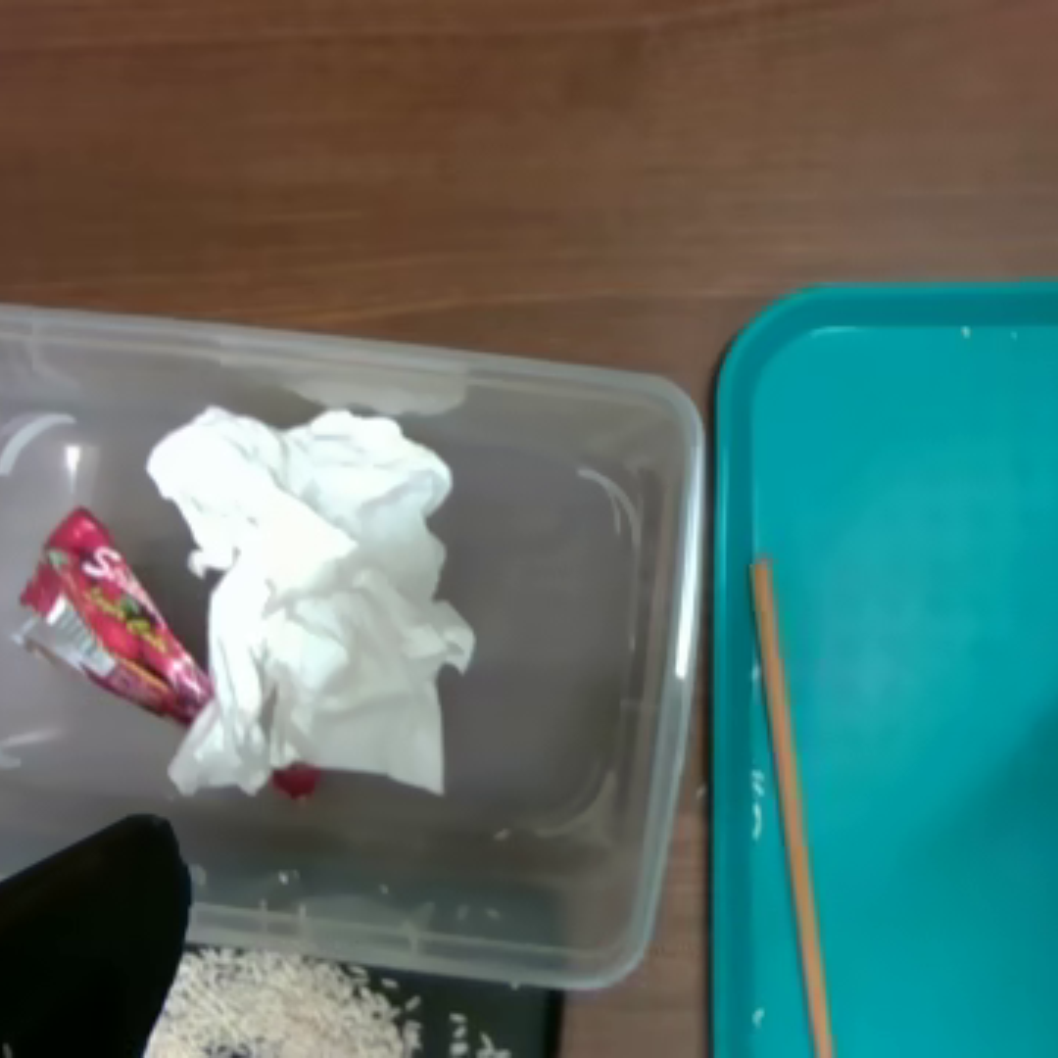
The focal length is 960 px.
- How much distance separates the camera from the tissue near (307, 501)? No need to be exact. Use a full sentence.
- The tissue near (307, 501) is at a depth of 35 cm.
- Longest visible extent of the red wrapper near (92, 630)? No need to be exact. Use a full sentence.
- The real-world length of the red wrapper near (92, 630) comes to approximately 7 cm.
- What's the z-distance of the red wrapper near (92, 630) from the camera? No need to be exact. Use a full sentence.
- From the lens, the red wrapper near (92, 630) is about 35 cm away.
